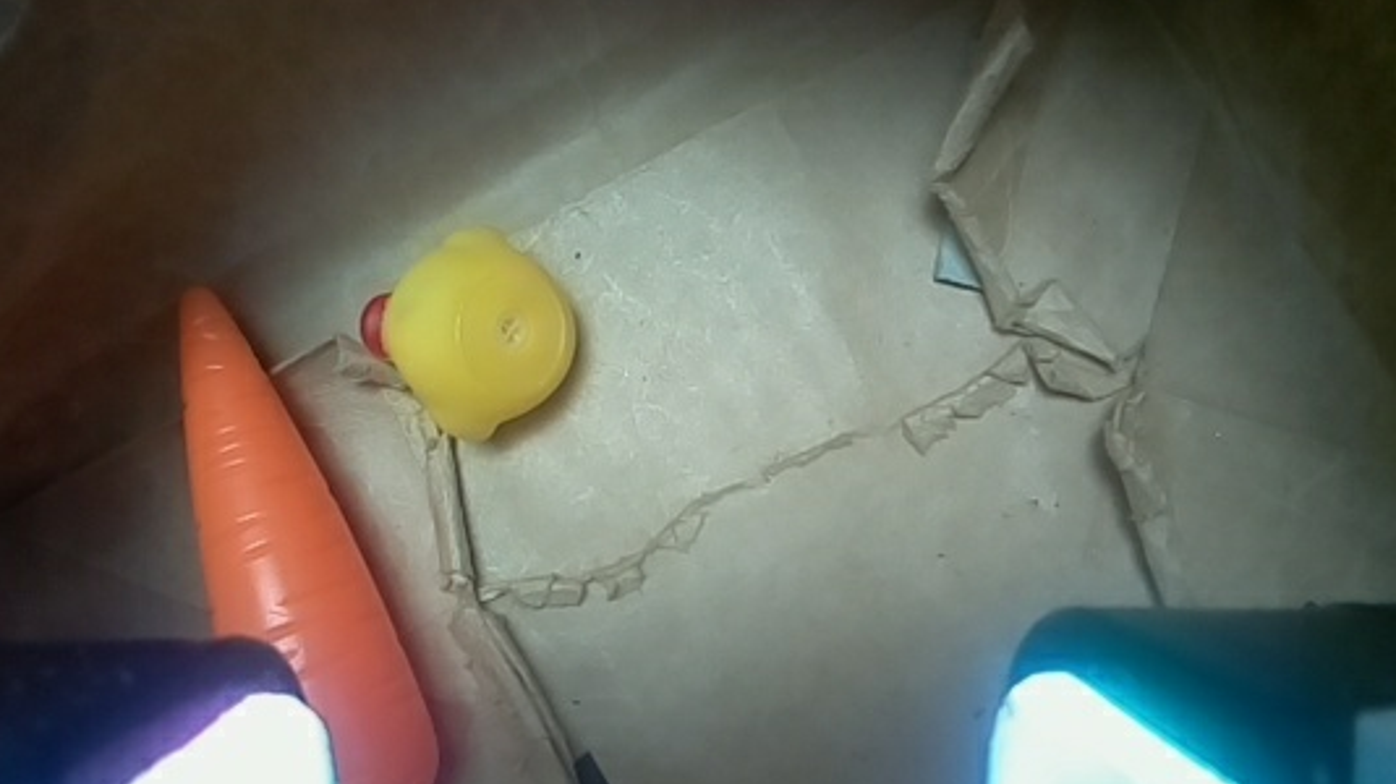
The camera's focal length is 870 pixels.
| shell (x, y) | not in this picture |
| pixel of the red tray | not in this picture |
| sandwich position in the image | not visible |
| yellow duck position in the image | (482, 330) |
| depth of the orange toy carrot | 138 mm |
